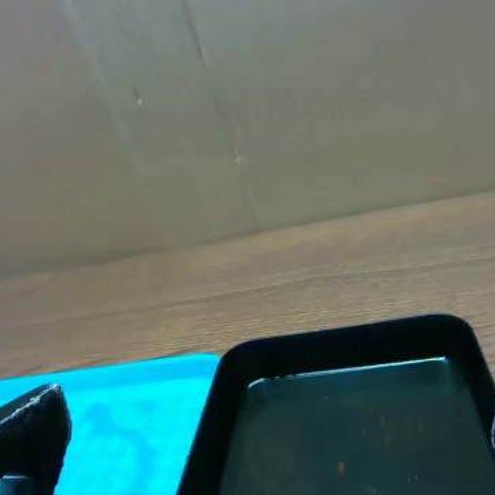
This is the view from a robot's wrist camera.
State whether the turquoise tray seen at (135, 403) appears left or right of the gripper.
left

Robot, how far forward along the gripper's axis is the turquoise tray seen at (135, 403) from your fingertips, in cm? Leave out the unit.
22.3

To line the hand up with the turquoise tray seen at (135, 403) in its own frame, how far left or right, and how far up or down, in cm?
left by 12.7, down by 21.5

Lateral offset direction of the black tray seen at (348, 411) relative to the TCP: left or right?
right

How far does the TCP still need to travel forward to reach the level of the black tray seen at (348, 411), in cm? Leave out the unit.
16.8

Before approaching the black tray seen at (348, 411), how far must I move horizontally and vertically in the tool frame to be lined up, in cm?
right by 4.8, down by 16.8

